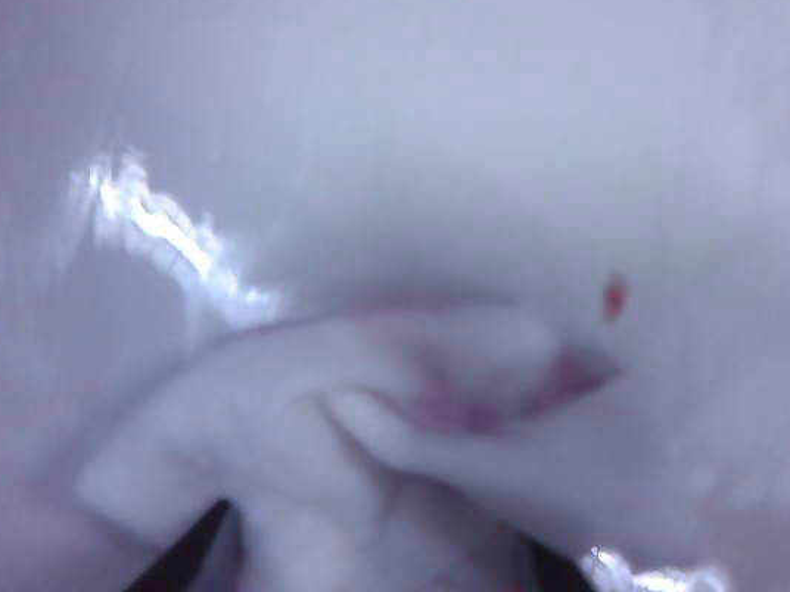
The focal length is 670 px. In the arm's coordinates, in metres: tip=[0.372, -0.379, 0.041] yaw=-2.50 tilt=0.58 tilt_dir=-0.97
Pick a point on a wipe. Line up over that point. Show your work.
Wipe: pixel (398, 430)
Where the gripper would land: (373, 508)
Error right in the image ≈ 0.003 m
Error up in the image ≈ 0.011 m
Image right, in the arm's axes = (cos(yaw), sin(yaw)) = (cos(-2.50), sin(-2.50)) = (-0.801, -0.598)
Image up, in the arm's axes = (-sin(yaw), cos(yaw)) = (0.598, -0.801)
Move = error right * image right + error up * image up = 0.003 * (-0.801, -0.598) + 0.011 * (0.598, -0.801) = (0.004, -0.011) m
Target = tip + move = (0.372, -0.379) + (0.004, -0.011) = (0.376, -0.390) m
Distance to move = sqrt(0.004^2 + (-0.011)^2) = 0.012 m
Lined up before moving (within 0.02 m)? 0.012 < 0.02, so yes
